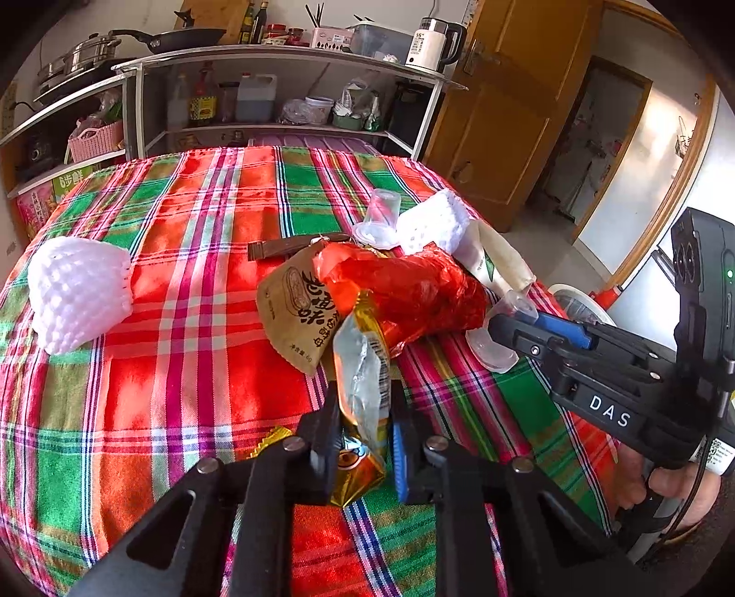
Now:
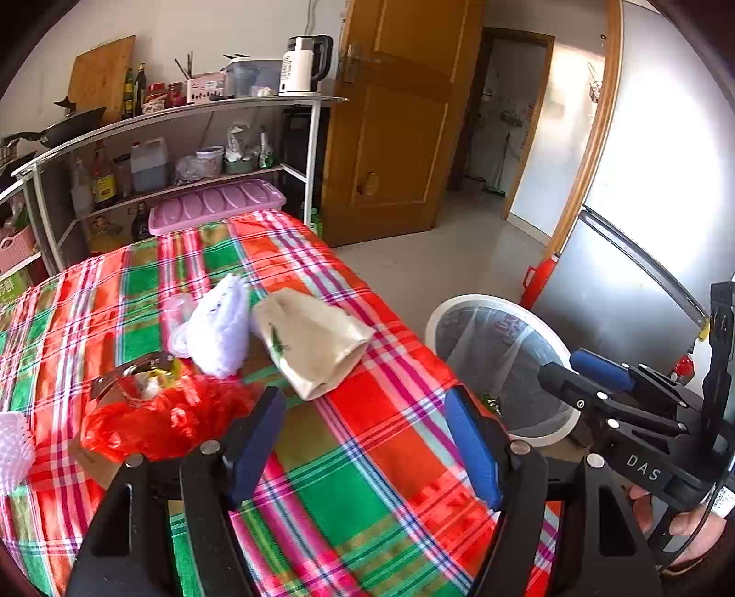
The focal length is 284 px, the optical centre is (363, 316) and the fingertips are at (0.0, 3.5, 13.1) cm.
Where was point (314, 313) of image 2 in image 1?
[500, 246]
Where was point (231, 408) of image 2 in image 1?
[475, 290]
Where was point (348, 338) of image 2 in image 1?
[522, 275]
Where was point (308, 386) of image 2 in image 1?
[514, 295]
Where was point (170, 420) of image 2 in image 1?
[439, 278]
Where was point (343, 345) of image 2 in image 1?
[521, 278]
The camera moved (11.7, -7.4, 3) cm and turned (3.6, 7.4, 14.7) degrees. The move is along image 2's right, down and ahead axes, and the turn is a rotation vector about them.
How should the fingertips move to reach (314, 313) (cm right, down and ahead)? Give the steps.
In image 1: (500, 246)
Lens distortion: too large to triangulate
Depth by eye ≈ 22.7 cm
Right of the camera = (x - centre x) · depth / focal length = (314 - 363) · 22.7 / 284 = -3.9 cm
Down from the camera = (y - centre y) · depth / focal length = (313 - 316) · 22.7 / 284 = -0.2 cm
From the fingertips = (right, down, depth) - fingertips = (-3.9, -0.2, 22.7) - (0.0, 3.5, 13.1) = (-3.9, -3.7, 9.6) cm
Is that point where the fingertips would close? no
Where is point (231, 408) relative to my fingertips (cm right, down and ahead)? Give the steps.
In image 1: (475, 290)
Lens distortion: too large to triangulate
Depth by eye ≈ 14.2 cm
Right of the camera ≈ -7.5 cm
Down from the camera ≈ 5.3 cm
From the fingertips = (right, down, depth) - fingertips = (-7.5, 5.3, 14.2) - (0.0, 3.5, 13.1) = (-7.5, 1.8, 1.1) cm
Is that point where the fingertips would close? no
